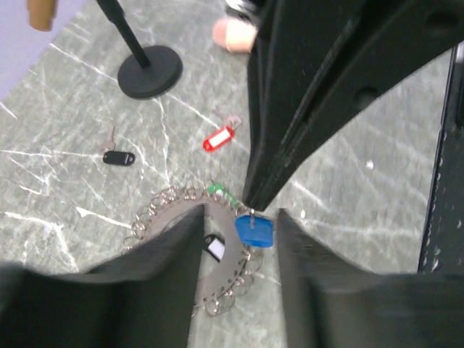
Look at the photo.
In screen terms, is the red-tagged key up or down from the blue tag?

up

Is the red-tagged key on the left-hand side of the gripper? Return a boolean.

True

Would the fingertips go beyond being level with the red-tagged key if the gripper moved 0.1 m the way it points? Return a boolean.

False

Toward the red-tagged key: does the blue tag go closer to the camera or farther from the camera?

farther

